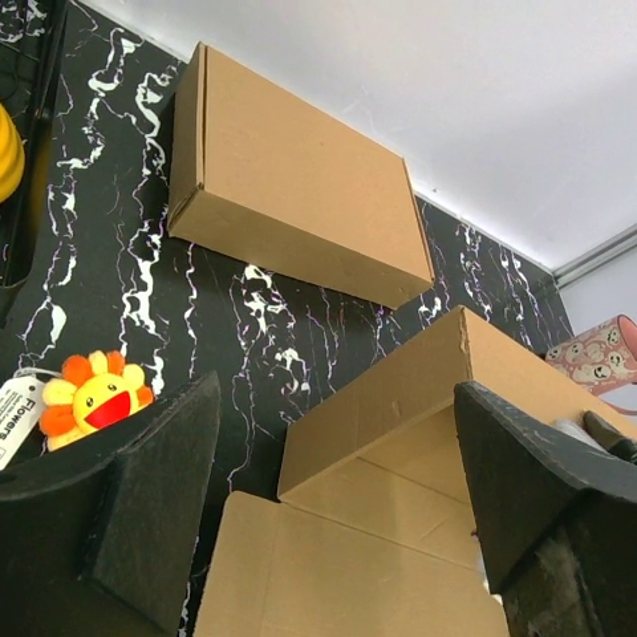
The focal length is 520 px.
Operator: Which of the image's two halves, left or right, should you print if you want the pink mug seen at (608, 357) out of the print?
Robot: left
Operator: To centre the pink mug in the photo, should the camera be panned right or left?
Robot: right
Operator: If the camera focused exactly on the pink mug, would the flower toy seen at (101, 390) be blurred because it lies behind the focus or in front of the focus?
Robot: in front of the focus
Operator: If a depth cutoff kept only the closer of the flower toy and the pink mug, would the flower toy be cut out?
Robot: no
